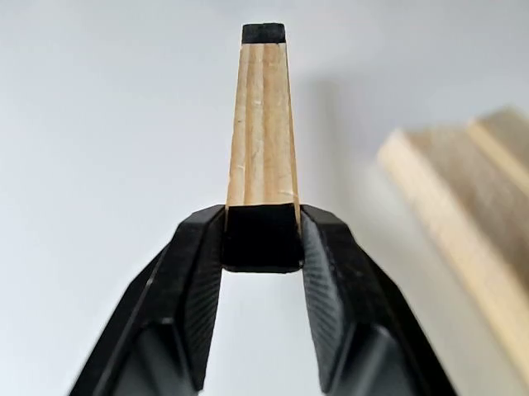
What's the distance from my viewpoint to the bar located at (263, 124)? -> Approximately 11.8 cm.
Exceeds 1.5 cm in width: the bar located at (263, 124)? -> Yep.
